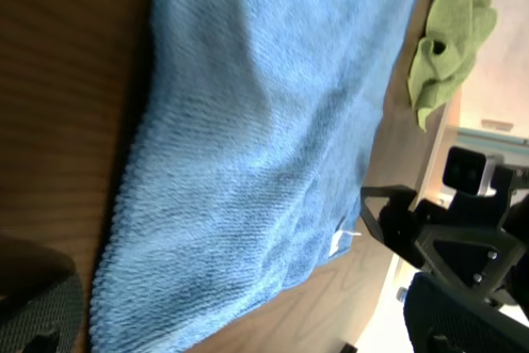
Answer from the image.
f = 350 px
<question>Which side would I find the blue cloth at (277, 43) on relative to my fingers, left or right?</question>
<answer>Right.</answer>
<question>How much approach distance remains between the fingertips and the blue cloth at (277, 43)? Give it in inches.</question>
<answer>Roughly 3.4in.</answer>
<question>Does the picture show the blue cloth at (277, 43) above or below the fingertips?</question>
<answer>Above.</answer>
